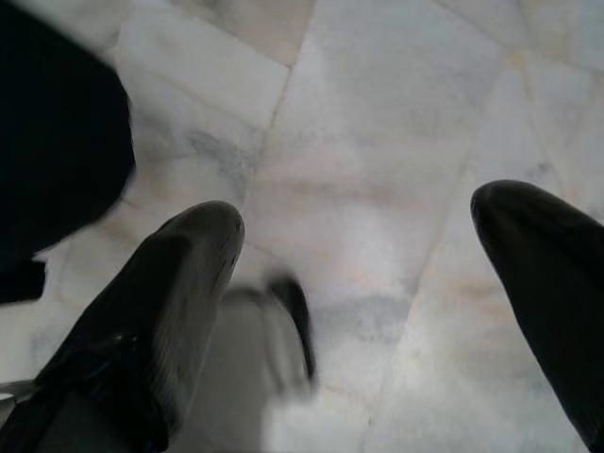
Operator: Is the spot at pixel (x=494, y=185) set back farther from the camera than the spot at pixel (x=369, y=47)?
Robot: No.
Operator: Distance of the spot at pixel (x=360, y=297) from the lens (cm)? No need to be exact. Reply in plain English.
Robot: I'd say 64 cm.
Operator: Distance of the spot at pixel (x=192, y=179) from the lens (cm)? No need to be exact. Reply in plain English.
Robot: Maybe 65 cm.
